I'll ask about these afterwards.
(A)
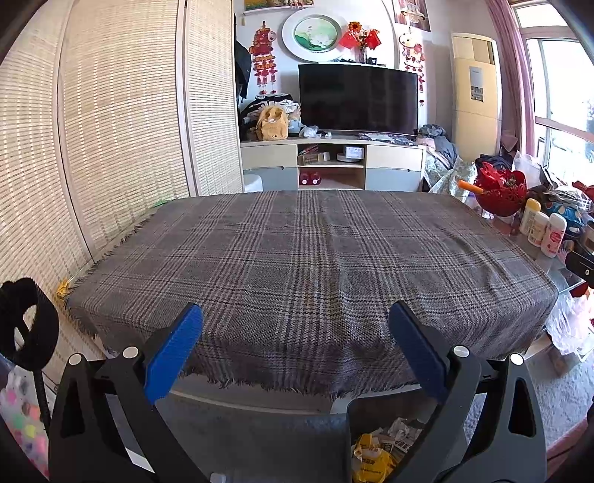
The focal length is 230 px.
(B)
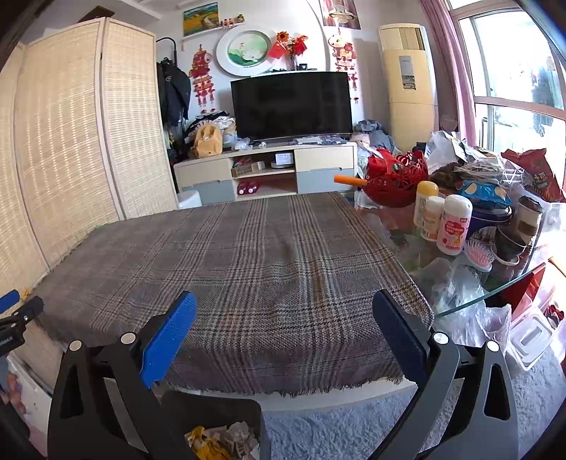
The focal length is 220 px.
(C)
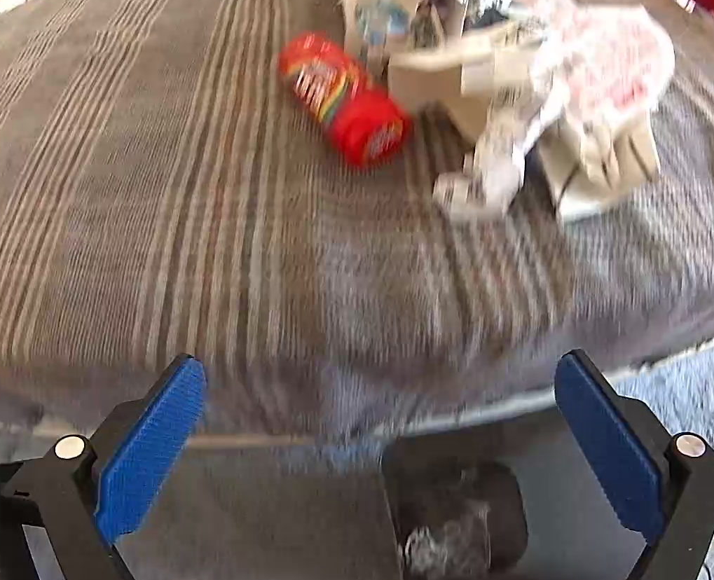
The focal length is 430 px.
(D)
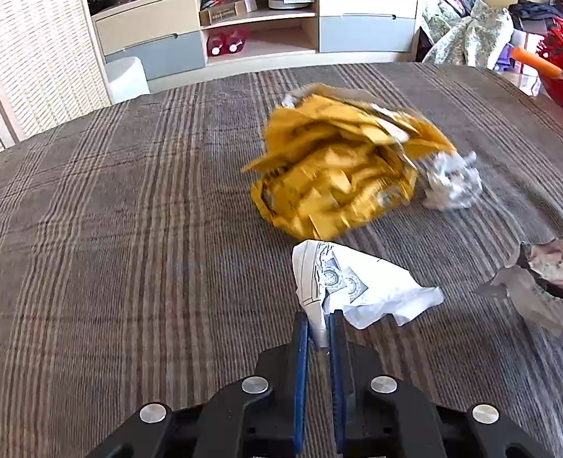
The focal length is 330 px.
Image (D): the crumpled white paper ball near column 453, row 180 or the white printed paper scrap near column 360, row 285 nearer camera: the white printed paper scrap
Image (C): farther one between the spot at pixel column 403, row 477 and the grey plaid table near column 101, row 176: the spot at pixel column 403, row 477
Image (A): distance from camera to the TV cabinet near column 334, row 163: 1669 mm
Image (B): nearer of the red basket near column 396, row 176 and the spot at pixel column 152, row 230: the red basket near column 396, row 176
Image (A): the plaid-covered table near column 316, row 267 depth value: 353 mm
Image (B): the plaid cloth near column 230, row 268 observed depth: 371 mm
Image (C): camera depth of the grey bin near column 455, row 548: 419 mm
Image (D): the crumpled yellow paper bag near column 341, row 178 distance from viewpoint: 189 mm
